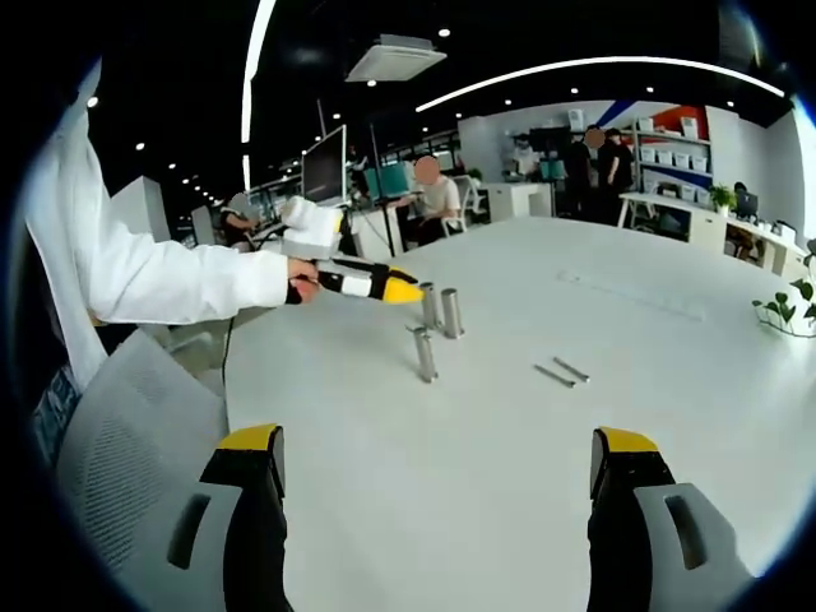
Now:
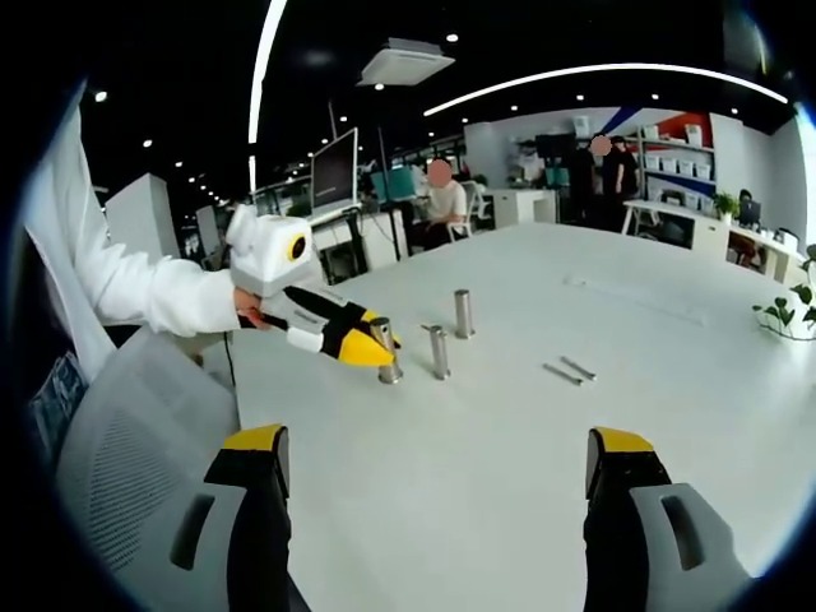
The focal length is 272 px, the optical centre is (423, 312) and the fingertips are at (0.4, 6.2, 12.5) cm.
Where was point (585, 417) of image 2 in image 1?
[578, 421]
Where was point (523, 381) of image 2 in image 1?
[513, 383]
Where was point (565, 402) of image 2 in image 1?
[558, 404]
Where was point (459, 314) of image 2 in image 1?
[447, 314]
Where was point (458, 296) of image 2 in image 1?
[445, 295]
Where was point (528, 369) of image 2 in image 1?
[519, 370]
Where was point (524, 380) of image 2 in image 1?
[515, 382]
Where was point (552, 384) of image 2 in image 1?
[543, 385]
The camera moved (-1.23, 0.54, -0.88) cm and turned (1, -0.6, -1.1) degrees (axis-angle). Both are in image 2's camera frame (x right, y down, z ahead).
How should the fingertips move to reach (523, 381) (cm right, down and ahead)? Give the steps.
Match in image 1: (513, 383)
Lens distortion: small
With the camera's turn undone = (513, 383) rotated by (-1, 0.6, 1.1) degrees = (515, 390)
Shift in y = 390 - 381 = 9 px, too small to triangulate
Depth ~ 26.7 cm
Right of the camera ~ 10.6 cm
Down from the camera ~ 7.4 cm
Offset = (right, down, depth) - fingertips = (10.6, 7.4, 26.7) - (0.4, 6.2, 12.5) = (10.2, 1.2, 14.2) cm
Between the fingers? no
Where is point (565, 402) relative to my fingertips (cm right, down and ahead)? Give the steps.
Match in image 1: (558, 404)
Lens distortion: significant, but it mostly cancels in the depth
With the camera's turn undone = (558, 404) rotated by (-1, 0.6, 1.1) degrees = (561, 412)
Shift in y = 412 - 402 = 10 px
Pixels from centre = 412 - 312 = 100 px
Depth = (focal length * move down - pixels from centre * move ahead) / shift = (272 * 0.54 - 100 * (-0.88)) / 10 = (146.88 - (-88)) / 10 = 234.88 / 10 = 23.5 cm
Right of the camera ~ 14.2 cm
Down from the camera ~ 9.0 cm
Offset = (right, down, depth) - fingertips = (14.2, 9.0, 23.5) - (0.4, 6.2, 12.5) = (13.8, 2.8, 11.0) cm
Between the fingers? no
